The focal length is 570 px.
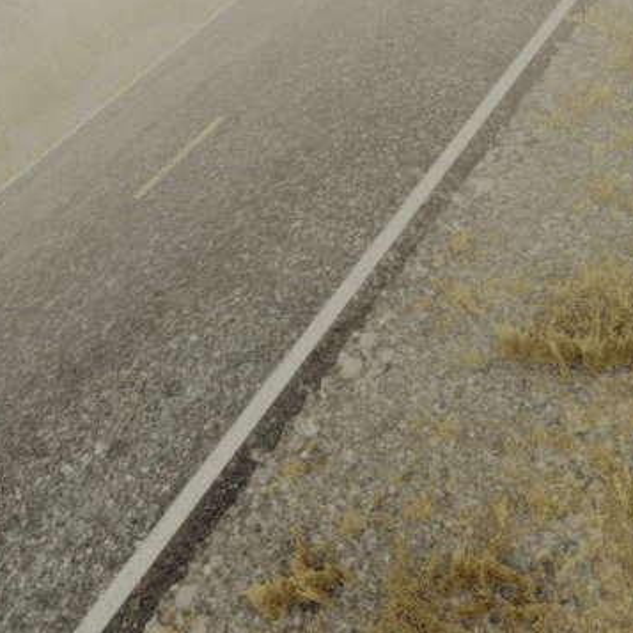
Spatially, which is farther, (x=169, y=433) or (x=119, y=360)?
(x=119, y=360)

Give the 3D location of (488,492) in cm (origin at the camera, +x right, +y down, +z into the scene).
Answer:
(110, 112, 364)

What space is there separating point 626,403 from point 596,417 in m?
0.21

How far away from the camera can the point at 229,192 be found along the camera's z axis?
6.59 m

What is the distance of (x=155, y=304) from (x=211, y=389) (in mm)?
1404

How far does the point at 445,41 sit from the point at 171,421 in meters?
5.84

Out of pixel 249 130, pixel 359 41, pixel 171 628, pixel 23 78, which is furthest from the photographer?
pixel 23 78

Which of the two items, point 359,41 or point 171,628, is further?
point 359,41

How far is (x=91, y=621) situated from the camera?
3840mm

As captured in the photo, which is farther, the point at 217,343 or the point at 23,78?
the point at 23,78

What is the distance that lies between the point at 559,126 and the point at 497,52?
1.66m

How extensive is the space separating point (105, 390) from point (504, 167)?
436 centimetres

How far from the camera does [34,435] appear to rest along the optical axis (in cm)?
508

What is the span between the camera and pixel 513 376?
4.10m

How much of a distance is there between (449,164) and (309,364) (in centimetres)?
260

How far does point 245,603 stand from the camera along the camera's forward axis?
3.72 meters

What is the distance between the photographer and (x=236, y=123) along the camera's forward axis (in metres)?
7.66

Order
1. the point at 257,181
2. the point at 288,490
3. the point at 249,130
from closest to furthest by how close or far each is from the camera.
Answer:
the point at 288,490 < the point at 257,181 < the point at 249,130

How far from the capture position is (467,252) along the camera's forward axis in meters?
5.05

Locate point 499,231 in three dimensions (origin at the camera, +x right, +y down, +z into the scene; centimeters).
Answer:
(164, -77, 508)

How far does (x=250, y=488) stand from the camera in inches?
167

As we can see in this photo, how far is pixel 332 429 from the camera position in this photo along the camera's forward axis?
4336 millimetres

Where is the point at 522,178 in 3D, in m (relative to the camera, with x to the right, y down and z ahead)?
(1.98, -1.33, 5.43)
